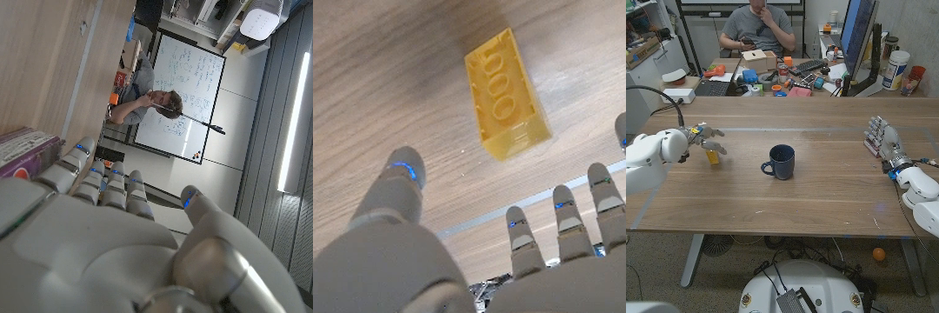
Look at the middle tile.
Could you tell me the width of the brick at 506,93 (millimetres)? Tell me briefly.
Around 33 mm, I'd say.

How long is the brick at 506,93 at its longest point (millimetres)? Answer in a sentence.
It measures roughly 66 mm.

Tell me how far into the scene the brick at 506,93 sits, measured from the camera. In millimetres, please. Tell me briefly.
Depth: 144 mm.

